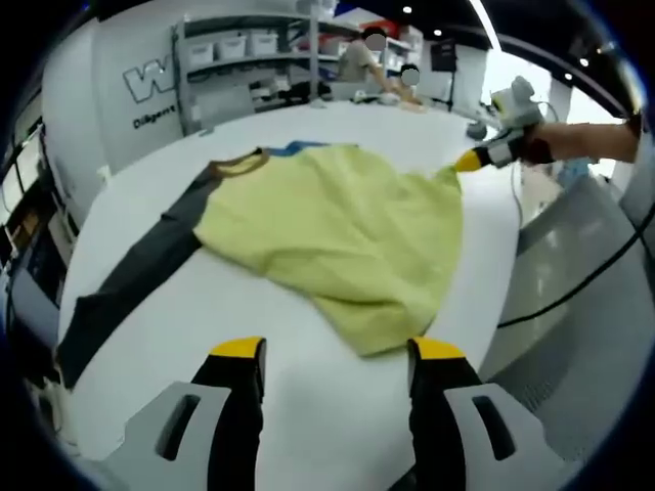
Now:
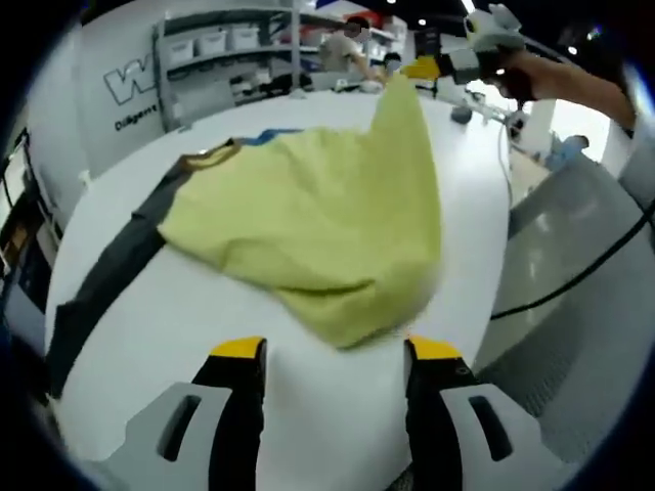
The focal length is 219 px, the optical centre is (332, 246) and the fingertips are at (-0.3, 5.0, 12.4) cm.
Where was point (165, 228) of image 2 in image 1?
[201, 232]
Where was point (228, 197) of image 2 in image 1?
[263, 206]
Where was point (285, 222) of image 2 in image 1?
[320, 234]
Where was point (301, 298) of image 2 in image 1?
[337, 307]
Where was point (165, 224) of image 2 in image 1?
[200, 228]
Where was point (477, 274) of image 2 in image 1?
[487, 288]
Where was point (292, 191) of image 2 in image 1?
[322, 205]
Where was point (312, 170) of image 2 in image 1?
[342, 185]
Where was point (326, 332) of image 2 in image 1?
[357, 340]
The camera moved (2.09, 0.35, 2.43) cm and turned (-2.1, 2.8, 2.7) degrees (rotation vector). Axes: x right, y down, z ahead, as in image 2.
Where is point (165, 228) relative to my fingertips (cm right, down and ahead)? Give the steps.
Match in image 1: (201, 232)
Lens distortion: too large to triangulate
Estimated depth ≈ 20.5 cm
Right of the camera ≈ -20.1 cm
Down from the camera ≈ -2.1 cm
Offset = (right, down, depth) − fingertips = (-20.1, -2.1, 20.5) − (-0.3, 5.0, 12.4) = (-19.8, -7.1, 8.1) cm
Would the fingertips close on that exact spot? no
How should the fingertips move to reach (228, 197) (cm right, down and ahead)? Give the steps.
Match in image 1: (263, 206)
Lens distortion: too large to triangulate
Estimated depth ≈ 25.1 cm
Right of the camera ≈ -13.2 cm
Down from the camera ≈ -6.1 cm
Offset = (right, down, depth) − fingertips = (-13.2, -6.1, 25.1) − (-0.3, 5.0, 12.4) = (-12.9, -11.1, 12.7) cm
Would the fingertips close on that exact spot? no
